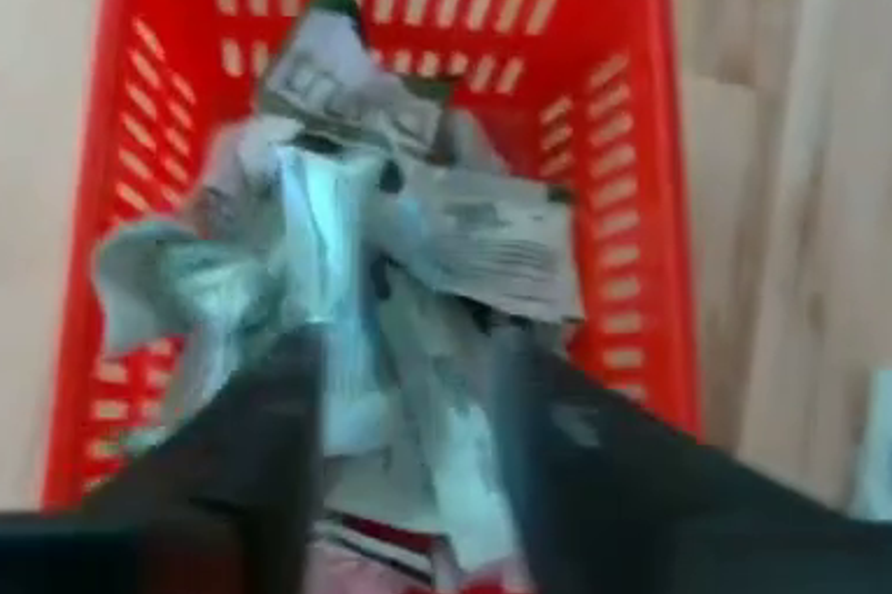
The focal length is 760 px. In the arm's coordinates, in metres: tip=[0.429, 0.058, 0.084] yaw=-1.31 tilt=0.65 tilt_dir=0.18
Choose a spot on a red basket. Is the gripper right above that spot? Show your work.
Red basket: at (378, 255)
Spot straight below the gripper: (387, 395)
Error right in the image ≈ -0.002 m
Error up in the image ≈ 0.027 m
Image right, in the arm's axes = (cos(yaw), sin(yaw)) = (cos(-1.31), sin(-1.31)) = (0.258, -0.966)
Image up, in the arm's axes = (-sin(yaw), cos(yaw)) = (0.966, 0.258)
Move = error right * image right + error up * image up = -0.002 * (0.258, -0.966) + 0.027 * (0.966, 0.258) = (0.026, 0.009) m
Goal = tip + move = (0.429, 0.058) + (0.026, 0.009) = (0.455, 0.067) m
Distance to move = sqrt(0.026^2 + 0.009^2) = 0.028 m
Lined up (within 0.02 m)? 0.028 >= 0.02, so no
